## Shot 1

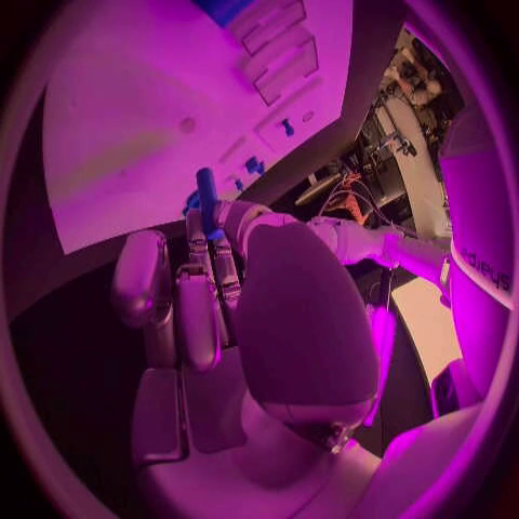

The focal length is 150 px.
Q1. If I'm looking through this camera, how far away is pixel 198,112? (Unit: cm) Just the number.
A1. 11.1

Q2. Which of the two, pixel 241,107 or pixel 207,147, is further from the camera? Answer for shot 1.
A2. pixel 207,147

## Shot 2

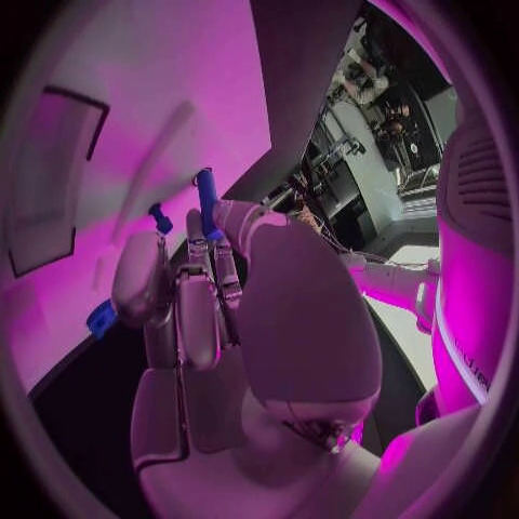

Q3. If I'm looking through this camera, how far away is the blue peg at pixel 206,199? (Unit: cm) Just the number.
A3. 11.7

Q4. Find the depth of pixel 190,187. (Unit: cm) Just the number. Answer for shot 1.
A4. 22.2

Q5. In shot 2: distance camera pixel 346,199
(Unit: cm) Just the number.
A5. 118.3

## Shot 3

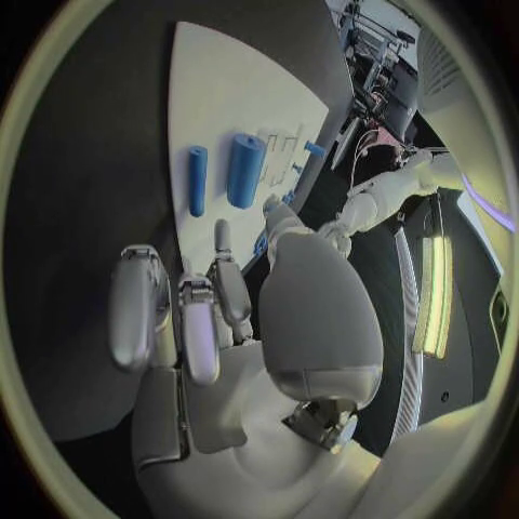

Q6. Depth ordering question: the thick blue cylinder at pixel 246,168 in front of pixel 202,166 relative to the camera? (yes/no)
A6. no

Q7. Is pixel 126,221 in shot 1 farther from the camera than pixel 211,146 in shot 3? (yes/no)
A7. yes

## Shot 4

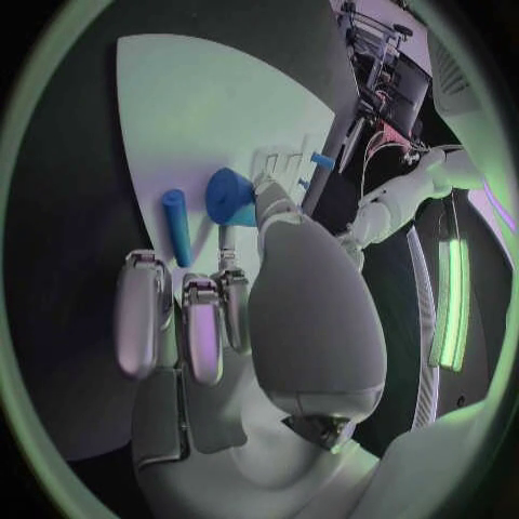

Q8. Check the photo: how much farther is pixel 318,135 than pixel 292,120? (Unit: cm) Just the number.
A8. 8.6

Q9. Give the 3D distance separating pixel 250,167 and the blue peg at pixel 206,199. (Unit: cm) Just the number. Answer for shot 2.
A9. 13.1

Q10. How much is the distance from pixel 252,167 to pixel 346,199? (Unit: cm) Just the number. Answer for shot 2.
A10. 132.8

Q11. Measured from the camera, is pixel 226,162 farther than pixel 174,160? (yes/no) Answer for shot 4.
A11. yes

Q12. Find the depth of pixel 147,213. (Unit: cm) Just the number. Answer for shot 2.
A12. 10.3

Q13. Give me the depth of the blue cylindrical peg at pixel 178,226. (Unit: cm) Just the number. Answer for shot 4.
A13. 8.1

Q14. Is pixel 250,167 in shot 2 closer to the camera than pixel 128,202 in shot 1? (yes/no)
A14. no

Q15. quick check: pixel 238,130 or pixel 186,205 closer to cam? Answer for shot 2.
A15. pixel 238,130

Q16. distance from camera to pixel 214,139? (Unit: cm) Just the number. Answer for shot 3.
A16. 10.7

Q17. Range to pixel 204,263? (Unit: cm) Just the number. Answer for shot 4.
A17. 15.7

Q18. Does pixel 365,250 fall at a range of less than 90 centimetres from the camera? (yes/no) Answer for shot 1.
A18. yes

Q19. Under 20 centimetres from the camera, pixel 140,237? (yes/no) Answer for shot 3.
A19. yes

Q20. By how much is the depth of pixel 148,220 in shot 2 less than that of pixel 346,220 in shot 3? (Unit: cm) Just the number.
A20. 26.5

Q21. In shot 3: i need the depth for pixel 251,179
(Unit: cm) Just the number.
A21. 13.6

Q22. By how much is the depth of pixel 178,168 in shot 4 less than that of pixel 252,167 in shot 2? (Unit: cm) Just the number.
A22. 14.9

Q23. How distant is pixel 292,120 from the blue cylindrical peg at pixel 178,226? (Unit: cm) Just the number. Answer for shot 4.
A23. 16.0

